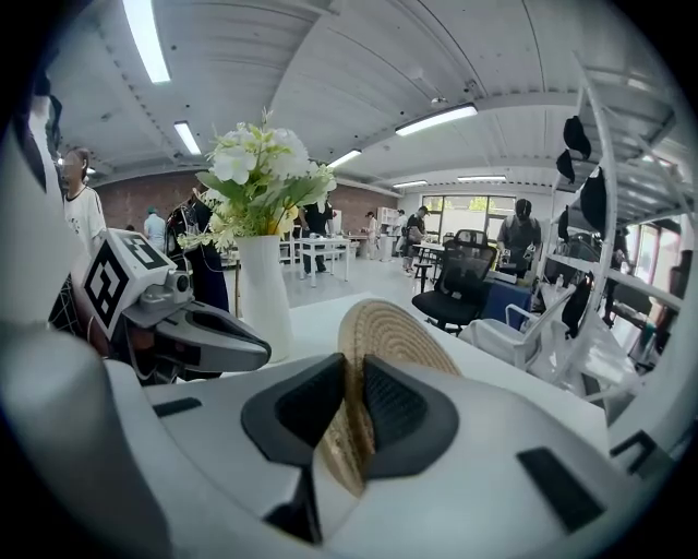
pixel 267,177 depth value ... 0.12 m.
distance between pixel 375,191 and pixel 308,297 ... 4.52 m.
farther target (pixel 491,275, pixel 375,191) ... Pixel 375,191.
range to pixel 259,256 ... 0.23 m.
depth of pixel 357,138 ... 2.84 m.
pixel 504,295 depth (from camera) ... 1.11 m.
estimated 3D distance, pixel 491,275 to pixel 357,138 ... 3.46 m.
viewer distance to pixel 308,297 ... 2.48 m.
